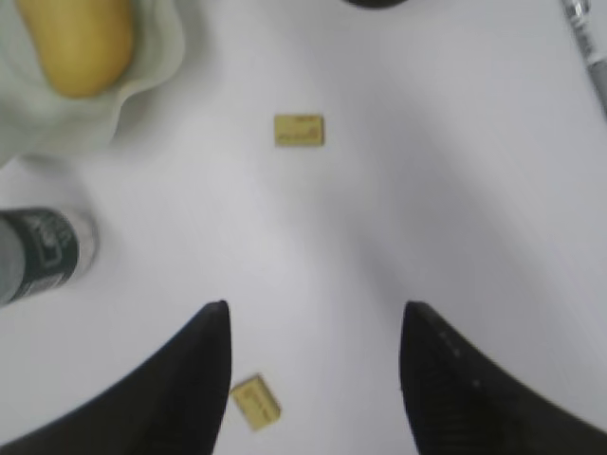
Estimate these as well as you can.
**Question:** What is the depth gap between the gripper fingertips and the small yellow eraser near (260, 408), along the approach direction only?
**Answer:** 15.0cm

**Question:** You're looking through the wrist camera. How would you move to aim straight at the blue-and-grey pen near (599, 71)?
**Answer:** Right 18.8cm; up 4.8cm

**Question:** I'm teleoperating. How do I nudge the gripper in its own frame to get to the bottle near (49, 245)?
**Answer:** Left 15.3cm; down 4.6cm; forward 15.0cm

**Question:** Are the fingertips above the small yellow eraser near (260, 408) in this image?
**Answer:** Yes

